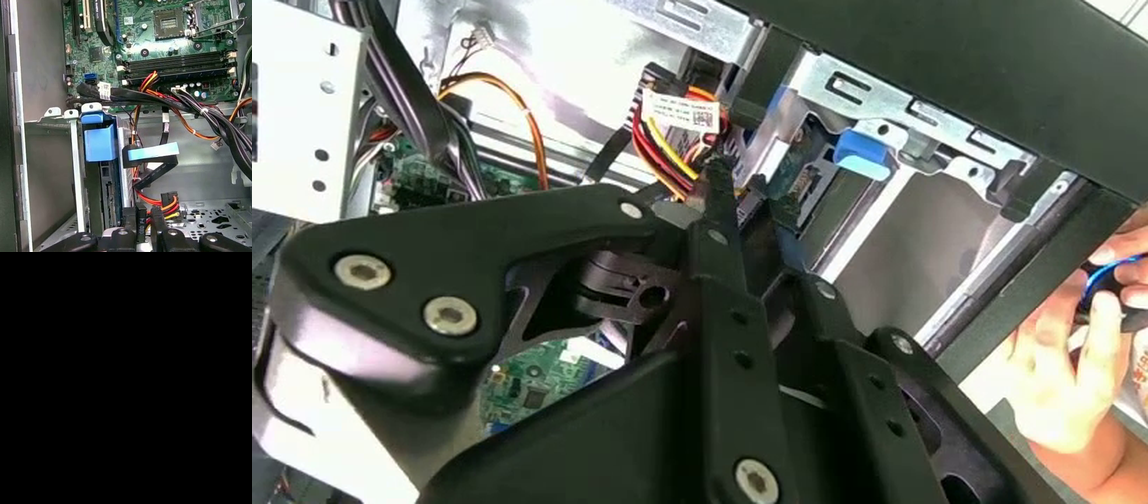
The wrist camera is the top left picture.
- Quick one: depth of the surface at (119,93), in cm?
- 25.0 centimetres.
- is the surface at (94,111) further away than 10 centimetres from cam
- Yes
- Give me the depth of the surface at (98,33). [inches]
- Roughly 10.6 inches from the viewpoint.
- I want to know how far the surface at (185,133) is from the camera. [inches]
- I'd estimate 12.7 inches.
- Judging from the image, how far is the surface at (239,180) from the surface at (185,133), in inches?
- 3.9 inches or so.
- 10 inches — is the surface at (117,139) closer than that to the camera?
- Yes
